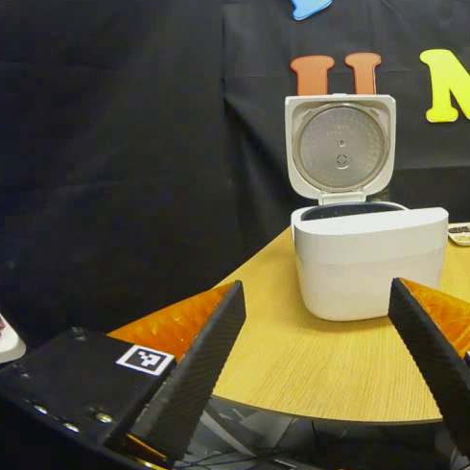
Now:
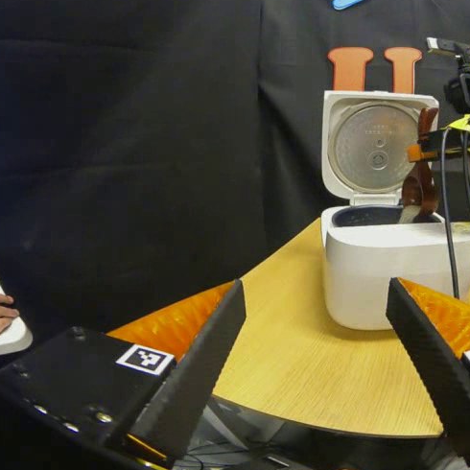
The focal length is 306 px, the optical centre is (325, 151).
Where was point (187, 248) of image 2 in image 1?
[167, 261]
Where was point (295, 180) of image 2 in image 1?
[267, 189]
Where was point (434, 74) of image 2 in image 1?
[393, 76]
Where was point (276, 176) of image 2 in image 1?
[248, 185]
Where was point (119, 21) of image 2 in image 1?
[88, 40]
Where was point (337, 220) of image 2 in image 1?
[305, 217]
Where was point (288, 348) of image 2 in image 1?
[270, 343]
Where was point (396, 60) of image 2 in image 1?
[357, 66]
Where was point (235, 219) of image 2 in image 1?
[211, 230]
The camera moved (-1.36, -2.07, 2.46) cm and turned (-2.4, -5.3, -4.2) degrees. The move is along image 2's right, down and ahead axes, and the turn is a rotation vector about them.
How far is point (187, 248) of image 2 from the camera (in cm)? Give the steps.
Match in image 1: (167, 261)
Lens distortion: too large to triangulate
Depth by eye ≈ 78.9 cm
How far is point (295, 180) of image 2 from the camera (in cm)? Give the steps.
Match in image 1: (267, 189)
Lens distortion: too large to triangulate
Depth by eye ≈ 102.7 cm
